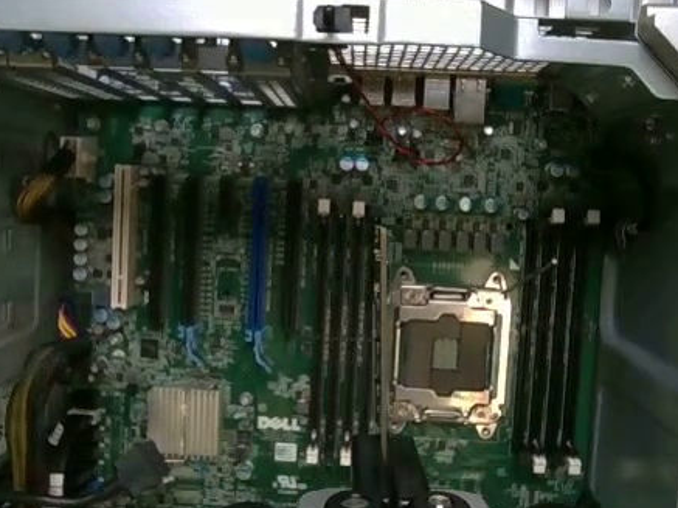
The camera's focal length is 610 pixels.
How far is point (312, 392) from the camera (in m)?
0.375
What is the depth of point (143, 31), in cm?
21.9
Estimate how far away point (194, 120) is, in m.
0.372
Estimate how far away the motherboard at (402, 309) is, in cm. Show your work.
Physical span ≈ 30.8 cm
Edge pixels: (91, 330), (597, 296)
Span in pixels = √((597 - 91)² + (330 - 296)²) = 507 px
Distance from the camera = focal length × physical span / span in pixels = 610 × 30.8 / 507 = 37.1 cm
